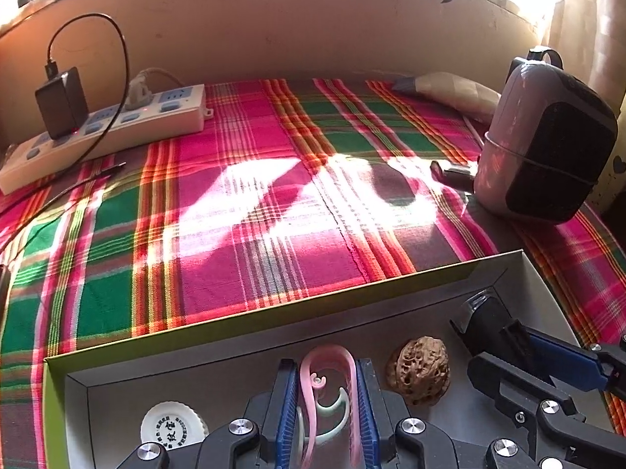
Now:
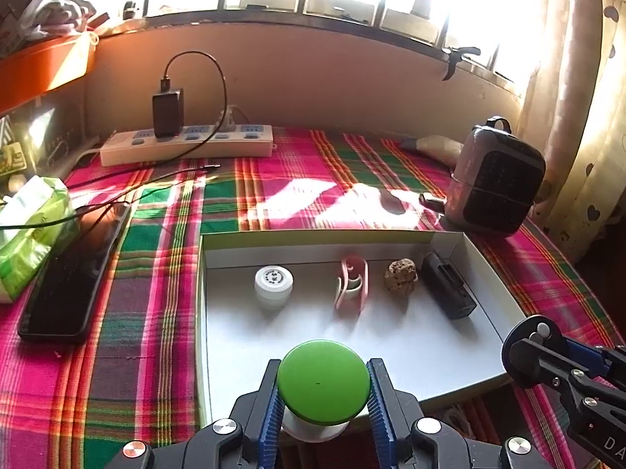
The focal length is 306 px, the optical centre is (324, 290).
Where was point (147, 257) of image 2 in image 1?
[24, 363]
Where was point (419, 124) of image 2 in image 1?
[416, 59]
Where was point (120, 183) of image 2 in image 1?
[14, 221]
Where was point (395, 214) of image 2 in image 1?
[398, 204]
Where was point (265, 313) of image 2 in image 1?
out of view
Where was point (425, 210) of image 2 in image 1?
[443, 189]
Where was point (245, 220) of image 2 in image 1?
[142, 268]
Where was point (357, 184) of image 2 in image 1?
[334, 157]
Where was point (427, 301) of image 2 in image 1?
[463, 395]
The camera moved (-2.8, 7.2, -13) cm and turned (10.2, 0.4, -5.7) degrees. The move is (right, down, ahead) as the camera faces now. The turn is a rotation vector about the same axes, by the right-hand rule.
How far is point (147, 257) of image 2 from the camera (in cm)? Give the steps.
Match in image 1: (24, 363)
Lens distortion: too large to triangulate
Estimated depth ≈ 23.0 cm
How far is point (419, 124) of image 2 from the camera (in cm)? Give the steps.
Match in image 1: (416, 59)
Lens distortion: too large to triangulate
Estimated depth ≈ 54.5 cm
